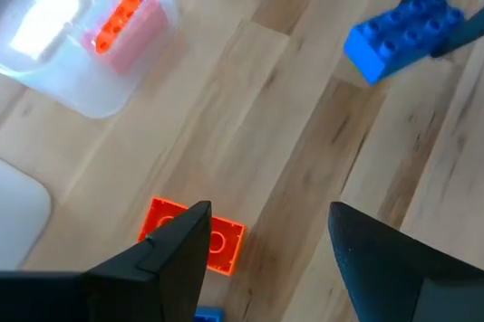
What advance is still needed to bring the fingertips level with the orange block at x=227, y=246, in inches? 2.3 inches
In the left-right direction, how far is the orange block at x=227, y=246 from the fingers, in inches? left 0.9 inches
Based on the hand-eye camera, up or down to aim at the orange block at x=227, y=246? down
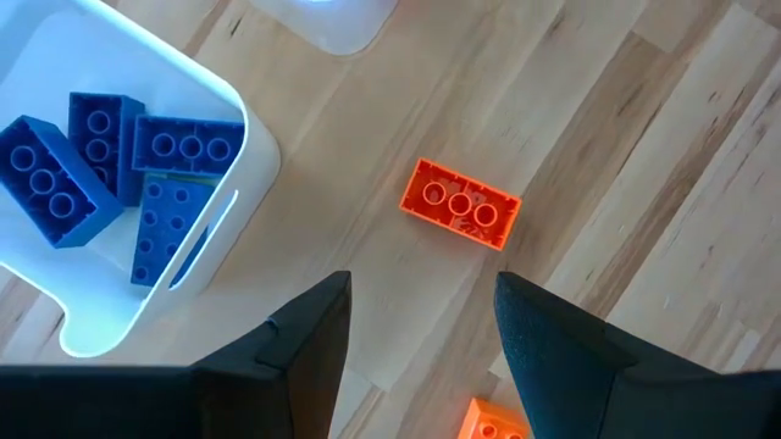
What advance is still needed to bring the fingertips level with the orange brick at x=463, y=203, in inches? 4.9 inches
In the left-right direction, how far is the orange brick at x=463, y=203 from the fingers, in inches? right 1.2 inches
